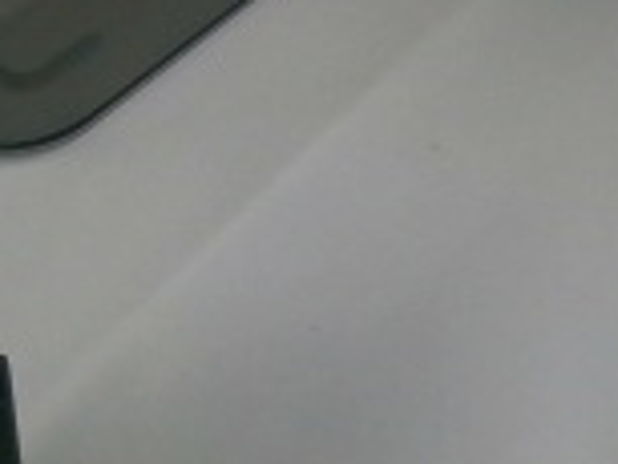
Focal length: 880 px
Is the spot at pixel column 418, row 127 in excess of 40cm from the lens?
no

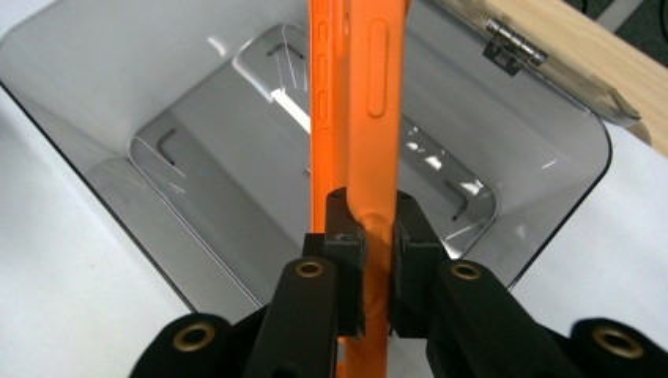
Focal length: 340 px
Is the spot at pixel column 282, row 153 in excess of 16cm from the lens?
yes

